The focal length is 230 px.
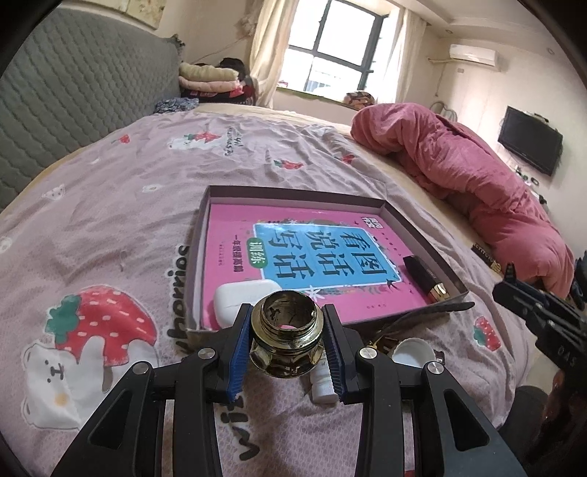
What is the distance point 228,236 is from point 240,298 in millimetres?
110

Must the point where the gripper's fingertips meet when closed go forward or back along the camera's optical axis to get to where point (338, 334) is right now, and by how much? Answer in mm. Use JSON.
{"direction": "back", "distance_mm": 38}

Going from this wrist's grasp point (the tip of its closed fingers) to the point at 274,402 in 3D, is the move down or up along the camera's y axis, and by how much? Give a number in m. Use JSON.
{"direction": "down", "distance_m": 0.070}

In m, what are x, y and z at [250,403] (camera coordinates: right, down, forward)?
(-0.027, 0.103, 0.128)

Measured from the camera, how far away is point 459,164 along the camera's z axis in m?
0.524

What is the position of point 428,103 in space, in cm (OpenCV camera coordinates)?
(207.4, -222.1, 238.0)

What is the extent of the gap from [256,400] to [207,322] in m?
0.072

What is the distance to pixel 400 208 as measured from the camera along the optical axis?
467 millimetres

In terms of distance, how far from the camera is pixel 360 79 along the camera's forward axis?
2784 millimetres

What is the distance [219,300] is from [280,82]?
3.525 m

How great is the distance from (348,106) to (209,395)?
127.61 inches

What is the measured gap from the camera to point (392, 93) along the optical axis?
2.321 metres

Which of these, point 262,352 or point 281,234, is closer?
point 262,352

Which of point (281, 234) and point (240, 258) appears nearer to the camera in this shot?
point (240, 258)

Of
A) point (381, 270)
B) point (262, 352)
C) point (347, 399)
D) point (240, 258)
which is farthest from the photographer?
point (381, 270)

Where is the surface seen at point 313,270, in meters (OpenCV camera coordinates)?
(0.025, 0.019, 0.239)

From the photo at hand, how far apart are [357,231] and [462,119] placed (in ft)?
10.412

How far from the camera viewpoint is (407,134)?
2.405 ft

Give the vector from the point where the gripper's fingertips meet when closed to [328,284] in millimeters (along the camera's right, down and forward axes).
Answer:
(39, -2, 96)

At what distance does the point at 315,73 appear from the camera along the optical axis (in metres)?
2.679

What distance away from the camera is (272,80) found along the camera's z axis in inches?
76.81

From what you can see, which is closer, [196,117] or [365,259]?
[365,259]

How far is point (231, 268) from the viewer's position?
0.722 ft

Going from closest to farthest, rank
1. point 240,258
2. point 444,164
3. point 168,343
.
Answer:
1. point 168,343
2. point 240,258
3. point 444,164

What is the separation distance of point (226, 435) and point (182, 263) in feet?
0.549

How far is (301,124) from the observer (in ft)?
3.378

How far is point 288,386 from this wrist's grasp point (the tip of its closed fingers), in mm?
66
